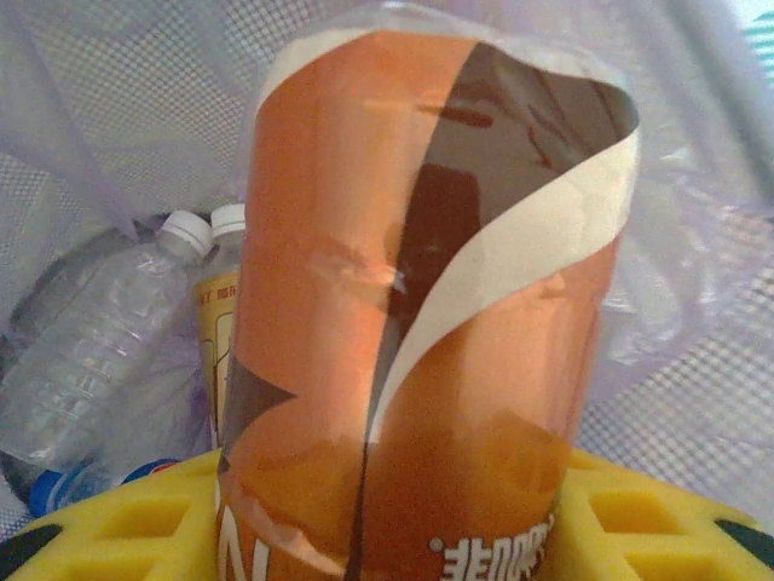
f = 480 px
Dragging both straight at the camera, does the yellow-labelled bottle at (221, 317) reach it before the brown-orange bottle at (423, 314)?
no

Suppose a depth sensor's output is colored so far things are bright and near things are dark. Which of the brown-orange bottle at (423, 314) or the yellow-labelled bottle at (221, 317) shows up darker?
the brown-orange bottle

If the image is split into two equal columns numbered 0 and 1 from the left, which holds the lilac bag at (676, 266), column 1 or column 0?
column 1

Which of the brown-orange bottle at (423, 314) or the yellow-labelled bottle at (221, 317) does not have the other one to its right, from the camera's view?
the brown-orange bottle

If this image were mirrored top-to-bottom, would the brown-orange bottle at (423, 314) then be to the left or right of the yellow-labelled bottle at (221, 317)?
right

